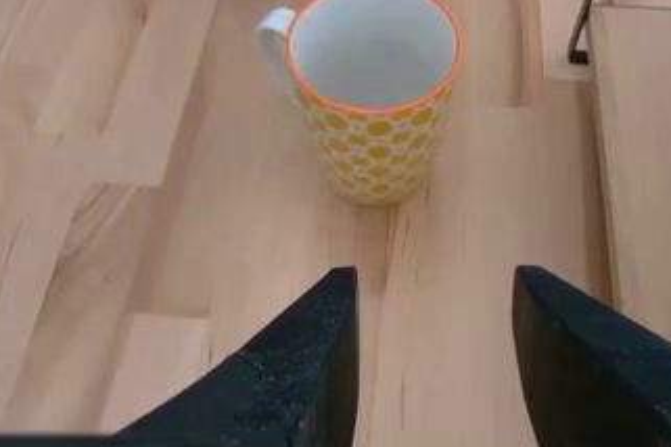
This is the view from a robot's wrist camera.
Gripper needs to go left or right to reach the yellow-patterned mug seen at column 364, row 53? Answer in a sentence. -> With respect to the fingers, the yellow-patterned mug seen at column 364, row 53 is located on the left.
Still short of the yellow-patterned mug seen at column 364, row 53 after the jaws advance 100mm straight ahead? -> Yes.
